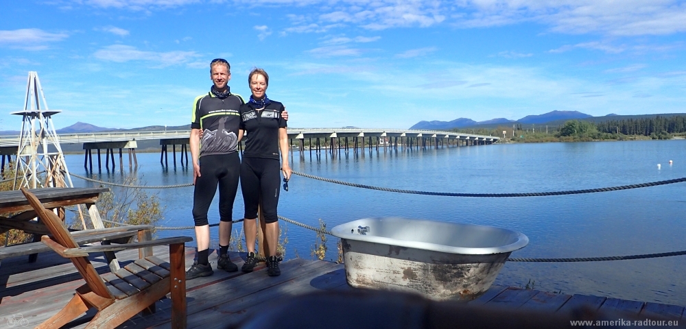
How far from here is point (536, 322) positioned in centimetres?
77

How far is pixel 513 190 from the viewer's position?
760 inches

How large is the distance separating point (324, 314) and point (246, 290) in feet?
10.2

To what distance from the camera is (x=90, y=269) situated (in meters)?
2.68

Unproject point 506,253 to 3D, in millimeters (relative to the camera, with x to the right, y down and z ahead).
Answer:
(943, 512, 2965)

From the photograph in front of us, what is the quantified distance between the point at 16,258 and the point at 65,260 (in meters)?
0.62

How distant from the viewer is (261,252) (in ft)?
15.1

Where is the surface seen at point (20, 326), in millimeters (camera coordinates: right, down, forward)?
(-1986, 1001, 3172)

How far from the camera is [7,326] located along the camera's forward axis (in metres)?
3.18

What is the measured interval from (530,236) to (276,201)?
8.58 meters

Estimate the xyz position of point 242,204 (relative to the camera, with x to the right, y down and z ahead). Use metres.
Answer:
(-3.06, 1.22, 15.68)

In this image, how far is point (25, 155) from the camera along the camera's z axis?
38.4 ft

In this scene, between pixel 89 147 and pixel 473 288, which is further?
pixel 89 147

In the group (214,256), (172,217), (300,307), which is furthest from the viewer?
(172,217)

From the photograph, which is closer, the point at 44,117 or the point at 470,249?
the point at 470,249

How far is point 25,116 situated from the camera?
11.6m

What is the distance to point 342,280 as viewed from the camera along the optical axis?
4020mm

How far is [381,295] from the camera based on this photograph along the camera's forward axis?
0.85 m

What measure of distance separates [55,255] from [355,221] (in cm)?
363

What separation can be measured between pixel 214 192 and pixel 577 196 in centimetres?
1729

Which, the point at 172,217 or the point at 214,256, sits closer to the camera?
the point at 214,256

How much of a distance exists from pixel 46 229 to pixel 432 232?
11.0ft

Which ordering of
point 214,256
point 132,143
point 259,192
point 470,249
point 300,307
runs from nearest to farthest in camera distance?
point 300,307 → point 470,249 → point 259,192 → point 214,256 → point 132,143
